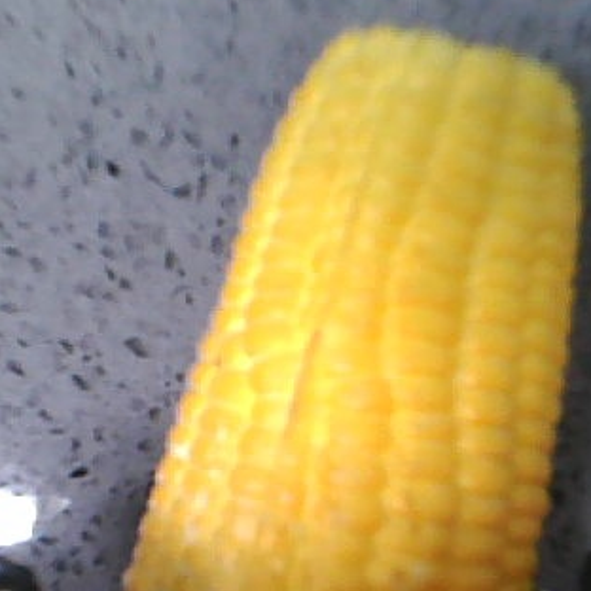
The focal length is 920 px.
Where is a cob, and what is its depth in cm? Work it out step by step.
Position in the image: (376, 489)
Endpoints: (175, 426), (547, 498)
Apparent span = √((547 − 175)² + (498 − 426)²) = 379 px
Real span ≈ 4.4 cm
Depth = focal length × real span ÷ apparent span = 920 × 4.4 ÷ 379 = 10.7 cm
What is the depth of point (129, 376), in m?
0.141
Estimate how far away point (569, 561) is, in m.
0.147
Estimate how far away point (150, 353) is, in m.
0.141
